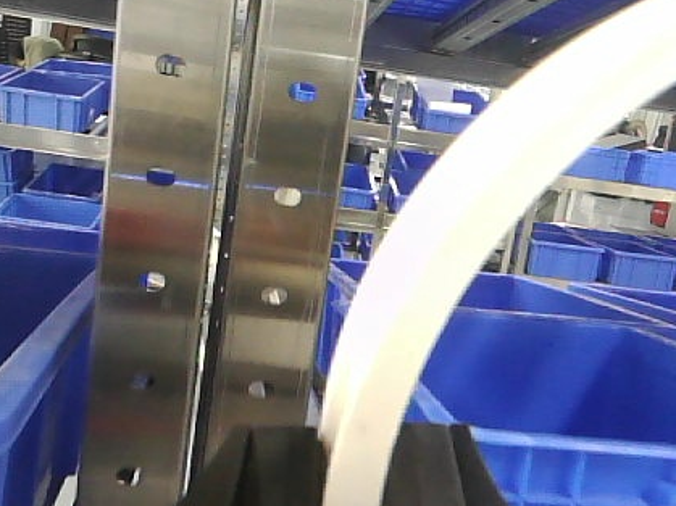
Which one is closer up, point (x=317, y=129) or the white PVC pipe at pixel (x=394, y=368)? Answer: The white PVC pipe at pixel (x=394, y=368).
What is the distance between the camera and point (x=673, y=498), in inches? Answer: 14 in.
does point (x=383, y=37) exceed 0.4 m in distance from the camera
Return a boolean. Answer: True
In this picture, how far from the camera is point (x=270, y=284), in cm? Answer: 36 cm.
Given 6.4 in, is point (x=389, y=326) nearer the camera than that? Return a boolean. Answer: True
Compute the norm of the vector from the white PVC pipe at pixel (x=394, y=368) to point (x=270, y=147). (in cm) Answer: 26 cm.
